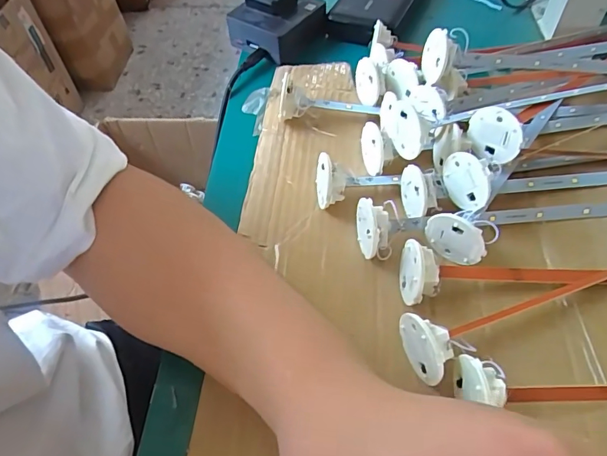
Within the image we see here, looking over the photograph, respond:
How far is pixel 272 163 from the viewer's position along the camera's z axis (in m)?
0.365

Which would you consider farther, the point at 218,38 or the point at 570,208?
the point at 218,38

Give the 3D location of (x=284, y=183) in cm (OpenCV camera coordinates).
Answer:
(-1.5, -3.4, 35.4)

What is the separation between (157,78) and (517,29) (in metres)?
1.627

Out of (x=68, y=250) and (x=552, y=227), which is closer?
(x=68, y=250)

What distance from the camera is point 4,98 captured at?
0.227 meters

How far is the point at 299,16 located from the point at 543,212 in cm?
29.0

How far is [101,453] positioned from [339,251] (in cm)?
22.2

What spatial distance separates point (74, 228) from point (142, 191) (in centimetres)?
4.3

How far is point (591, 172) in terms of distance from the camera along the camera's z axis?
33.3cm

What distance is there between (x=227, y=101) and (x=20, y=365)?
26.8 cm

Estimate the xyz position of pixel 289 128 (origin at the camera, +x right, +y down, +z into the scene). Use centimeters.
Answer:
(-1.2, -8.4, 38.8)

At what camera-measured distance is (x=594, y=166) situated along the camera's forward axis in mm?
336

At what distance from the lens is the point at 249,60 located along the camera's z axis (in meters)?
0.438

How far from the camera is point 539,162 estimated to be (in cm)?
34.1

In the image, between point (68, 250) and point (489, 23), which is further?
point (489, 23)

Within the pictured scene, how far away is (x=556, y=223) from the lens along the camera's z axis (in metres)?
0.312

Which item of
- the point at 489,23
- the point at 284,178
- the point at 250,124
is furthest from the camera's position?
the point at 489,23

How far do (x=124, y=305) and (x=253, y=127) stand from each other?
0.204 m

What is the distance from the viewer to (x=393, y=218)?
0.979ft

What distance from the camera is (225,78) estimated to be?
1.818 metres

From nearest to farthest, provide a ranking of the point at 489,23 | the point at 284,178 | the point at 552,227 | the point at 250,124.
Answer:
1. the point at 552,227
2. the point at 284,178
3. the point at 250,124
4. the point at 489,23

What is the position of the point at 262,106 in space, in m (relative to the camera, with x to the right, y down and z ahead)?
(-0.036, -0.107, 0.401)
